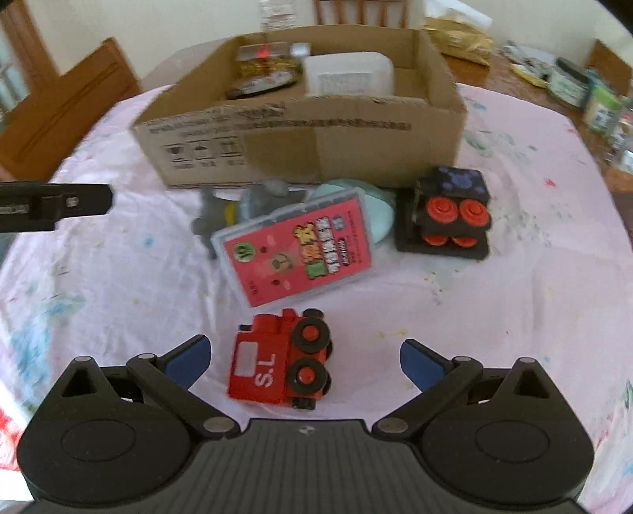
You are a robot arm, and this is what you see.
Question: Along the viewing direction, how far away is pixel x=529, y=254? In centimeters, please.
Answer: Its depth is about 17.7 cm.

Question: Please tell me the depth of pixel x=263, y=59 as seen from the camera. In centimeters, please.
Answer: The depth is 29.5 cm.

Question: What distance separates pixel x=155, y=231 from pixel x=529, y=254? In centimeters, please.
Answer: Around 30.6 cm.

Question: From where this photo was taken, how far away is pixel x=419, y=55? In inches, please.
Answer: I'd say 11.2 in.

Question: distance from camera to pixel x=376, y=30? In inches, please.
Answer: Somewhere near 10.8 in.

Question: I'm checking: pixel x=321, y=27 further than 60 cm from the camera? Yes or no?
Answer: No

